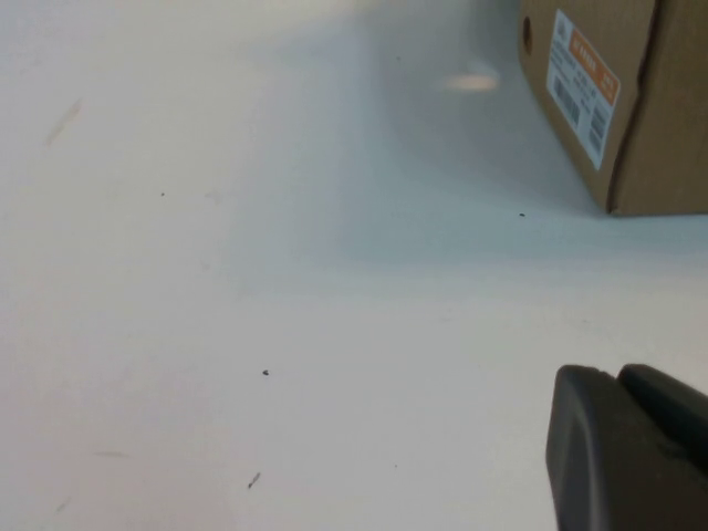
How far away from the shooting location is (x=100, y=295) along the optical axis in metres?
0.329

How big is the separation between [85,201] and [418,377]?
8.98 inches

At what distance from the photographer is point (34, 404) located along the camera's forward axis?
0.919ft

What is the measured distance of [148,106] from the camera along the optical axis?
47.9 centimetres

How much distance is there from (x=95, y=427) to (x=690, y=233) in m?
0.302

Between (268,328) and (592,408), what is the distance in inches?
8.91

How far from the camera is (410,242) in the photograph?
353 millimetres

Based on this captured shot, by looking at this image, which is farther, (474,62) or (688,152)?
(474,62)

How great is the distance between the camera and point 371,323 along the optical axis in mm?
309

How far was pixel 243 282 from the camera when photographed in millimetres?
334

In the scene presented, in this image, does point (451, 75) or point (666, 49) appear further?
point (451, 75)

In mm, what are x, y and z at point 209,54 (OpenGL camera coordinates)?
(-114, 183, -546)

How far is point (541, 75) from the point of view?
0.445 m

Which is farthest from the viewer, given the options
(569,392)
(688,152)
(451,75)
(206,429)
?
(451,75)

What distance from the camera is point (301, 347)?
29.9 centimetres

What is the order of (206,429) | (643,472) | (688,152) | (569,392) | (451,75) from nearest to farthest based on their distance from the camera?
(643,472), (569,392), (206,429), (688,152), (451,75)

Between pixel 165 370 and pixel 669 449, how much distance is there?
0.240 m

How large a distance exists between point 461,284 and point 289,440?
119 millimetres

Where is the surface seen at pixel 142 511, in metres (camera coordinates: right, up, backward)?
(-0.074, -0.083, -0.242)

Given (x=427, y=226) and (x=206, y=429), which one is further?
(x=427, y=226)

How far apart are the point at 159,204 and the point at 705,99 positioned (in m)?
0.285

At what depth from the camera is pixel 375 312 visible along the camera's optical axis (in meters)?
0.315

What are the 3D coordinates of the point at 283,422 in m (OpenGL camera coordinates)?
(-0.027, -0.057, -0.269)
